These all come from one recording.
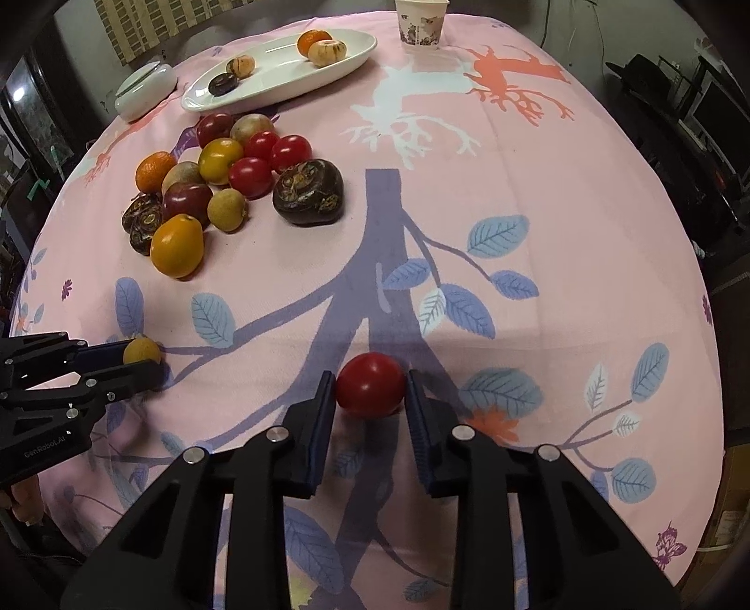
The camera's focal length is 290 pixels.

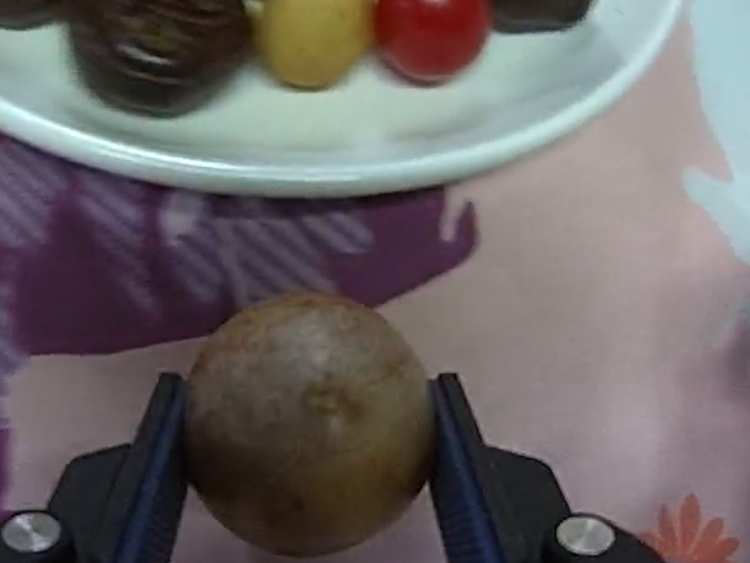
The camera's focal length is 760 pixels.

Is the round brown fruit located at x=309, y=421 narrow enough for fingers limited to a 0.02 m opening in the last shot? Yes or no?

no

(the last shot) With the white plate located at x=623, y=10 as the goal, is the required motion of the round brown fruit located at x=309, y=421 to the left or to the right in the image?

right

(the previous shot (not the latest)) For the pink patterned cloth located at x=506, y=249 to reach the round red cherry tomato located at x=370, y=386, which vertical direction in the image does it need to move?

down

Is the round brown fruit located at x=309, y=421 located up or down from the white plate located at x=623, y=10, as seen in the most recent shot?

down

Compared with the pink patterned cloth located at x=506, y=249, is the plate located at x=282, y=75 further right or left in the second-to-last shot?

left

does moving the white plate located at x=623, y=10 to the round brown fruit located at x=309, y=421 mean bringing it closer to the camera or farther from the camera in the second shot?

closer

